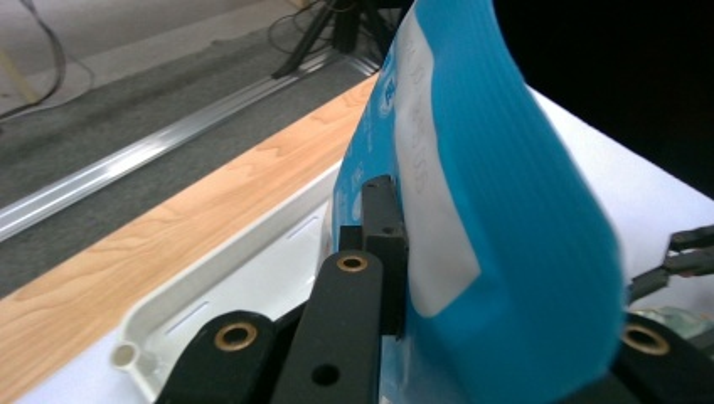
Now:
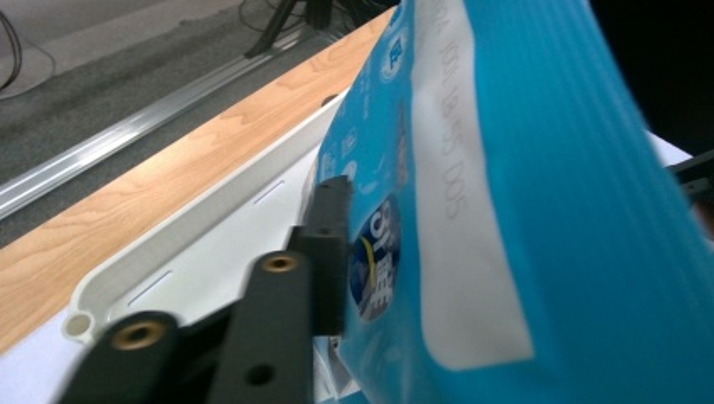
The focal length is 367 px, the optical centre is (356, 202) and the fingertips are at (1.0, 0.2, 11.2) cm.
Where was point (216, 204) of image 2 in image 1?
[254, 238]
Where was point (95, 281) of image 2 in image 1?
[140, 312]
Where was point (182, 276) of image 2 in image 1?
[218, 307]
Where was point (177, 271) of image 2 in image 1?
[213, 302]
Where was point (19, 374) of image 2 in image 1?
[64, 399]
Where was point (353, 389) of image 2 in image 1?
out of view
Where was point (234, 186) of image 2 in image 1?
[272, 221]
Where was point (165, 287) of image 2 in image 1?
[202, 317]
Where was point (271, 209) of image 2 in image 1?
[303, 243]
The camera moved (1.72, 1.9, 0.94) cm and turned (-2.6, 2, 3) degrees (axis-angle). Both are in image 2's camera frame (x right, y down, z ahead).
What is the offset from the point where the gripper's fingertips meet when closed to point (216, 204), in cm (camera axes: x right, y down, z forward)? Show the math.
Same point in image 1: (254, 238)
Lens distortion: small
Corrected for the turn = (254, 238) rotated by (2.6, -2, -3) degrees = (242, 227)
Disparity in x = 242 - 216 = 26 px
Pixels from centre = 242 - 356 = -114 px
Depth = (focal length * move right - pixels from centre * move ahead) / disparity = (367 * 1.72 - (-114) * 0.94) / 26 = (631.24 - (-107.16)) / 26 = 738.4 / 26 = 28.4 cm
Right of the camera = (x - centre x) * depth / focal length = (216 - 356) * 28.4 / 367 = -10.8 cm
Down from the camera = (y - centre y) * depth / focal length = (204 - 202) * 28.4 / 367 = 0.2 cm
From the fingertips = (right, down, depth) - fingertips = (-10.8, 0.2, 28.4) - (1.0, 0.2, 11.2) = (-11.8, 0.0, 17.2) cm
Between the fingers? no
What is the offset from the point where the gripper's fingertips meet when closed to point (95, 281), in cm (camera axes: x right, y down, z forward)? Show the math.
Same point in image 1: (140, 312)
Lens distortion: small
Corrected for the turn = (140, 312) rotated by (2.6, -2, -3) degrees = (131, 308)
Disparity in x = 131 - 95 = 36 px
Pixels from centre = 131 - 356 = -225 px
Depth = (focal length * move right - pixels from centre * move ahead) / disparity = (367 * 1.72 - (-225) * 0.94) / 36 = (631.24 - (-211.5)) / 36 = 842.74 / 36 = 23.4 cm
Right of the camera: about -16.9 cm
Down from the camera: about 5.2 cm
From the fingertips = (right, down, depth) - fingertips = (-16.9, 5.2, 23.4) - (1.0, 0.2, 11.2) = (-17.9, 5.0, 12.2) cm
Between the fingers? no
